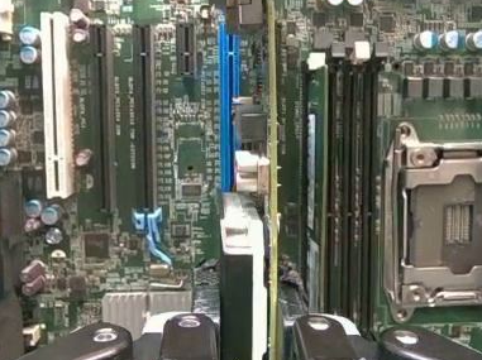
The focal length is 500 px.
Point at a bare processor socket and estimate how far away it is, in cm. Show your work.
Position in the image: (454, 221)
Edges: (457, 143), (457, 305)
Size in the image = 305 - 143 = 162 px
True size: about 8.3 cm
Depth = focal length * true size / size in the image = 500 * 8.3 / 162 = 25.6 cm
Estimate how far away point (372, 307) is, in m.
0.25
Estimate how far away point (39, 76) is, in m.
0.24
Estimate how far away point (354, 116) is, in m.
0.24
